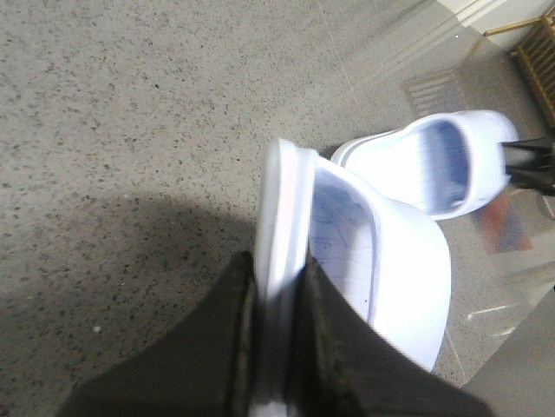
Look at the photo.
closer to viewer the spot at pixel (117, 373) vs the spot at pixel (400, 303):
The spot at pixel (117, 373)
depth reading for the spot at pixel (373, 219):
6.3 inches
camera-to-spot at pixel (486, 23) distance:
41.1 inches
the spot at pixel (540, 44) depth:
42.2 inches
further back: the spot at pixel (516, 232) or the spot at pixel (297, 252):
The spot at pixel (516, 232)
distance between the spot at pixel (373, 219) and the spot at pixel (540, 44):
45.8 inches
